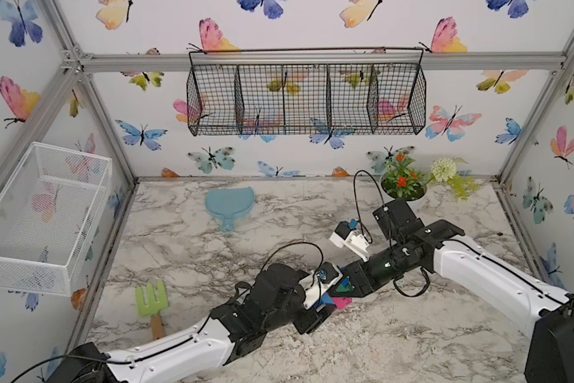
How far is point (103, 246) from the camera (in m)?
1.134
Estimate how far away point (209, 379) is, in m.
0.853
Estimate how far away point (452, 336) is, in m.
0.916
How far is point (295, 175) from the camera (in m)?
1.278
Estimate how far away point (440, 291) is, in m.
0.991
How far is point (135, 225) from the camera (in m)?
1.127
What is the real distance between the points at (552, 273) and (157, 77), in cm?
115.9
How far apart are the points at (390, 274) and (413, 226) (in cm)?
9.8
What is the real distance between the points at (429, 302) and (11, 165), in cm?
93.5
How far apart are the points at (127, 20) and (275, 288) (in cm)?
71.9
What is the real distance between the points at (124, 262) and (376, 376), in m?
0.701
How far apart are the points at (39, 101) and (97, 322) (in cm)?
51.1
